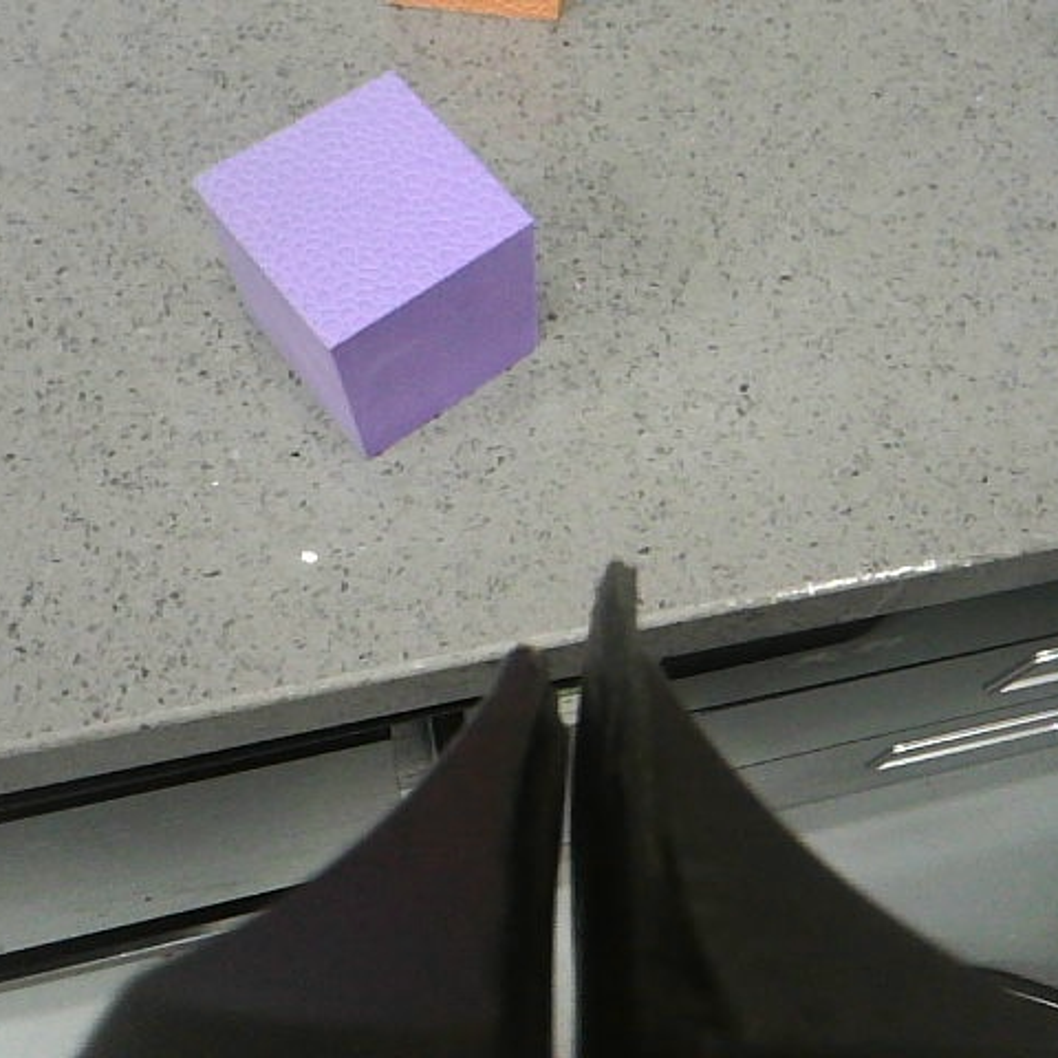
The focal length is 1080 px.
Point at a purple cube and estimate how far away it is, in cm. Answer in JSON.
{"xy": [380, 254], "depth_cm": 25.4}
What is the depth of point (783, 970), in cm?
6.2
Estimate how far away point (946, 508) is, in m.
0.30
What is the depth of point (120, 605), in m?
0.28
